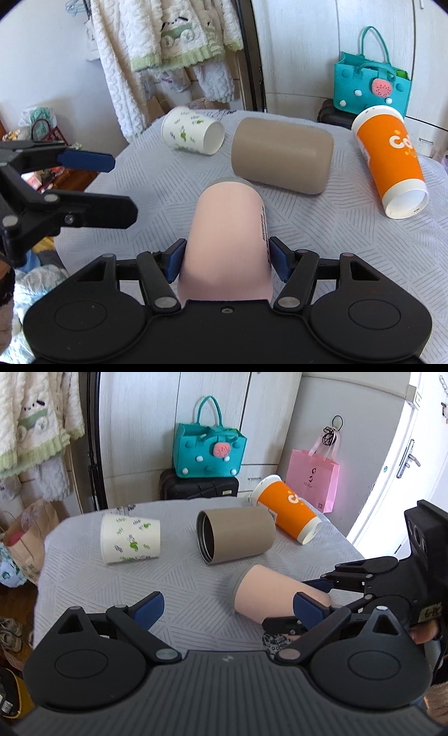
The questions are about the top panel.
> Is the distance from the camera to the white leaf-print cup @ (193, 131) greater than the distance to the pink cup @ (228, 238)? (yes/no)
Yes.
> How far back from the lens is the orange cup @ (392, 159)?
0.171 meters.
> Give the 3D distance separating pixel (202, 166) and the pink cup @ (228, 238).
0.194 meters.
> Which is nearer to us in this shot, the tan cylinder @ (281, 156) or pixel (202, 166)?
The tan cylinder @ (281, 156).
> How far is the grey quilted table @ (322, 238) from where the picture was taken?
0.190 meters.
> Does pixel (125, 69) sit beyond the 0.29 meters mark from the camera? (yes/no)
Yes.
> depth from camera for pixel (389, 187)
0.168 meters.
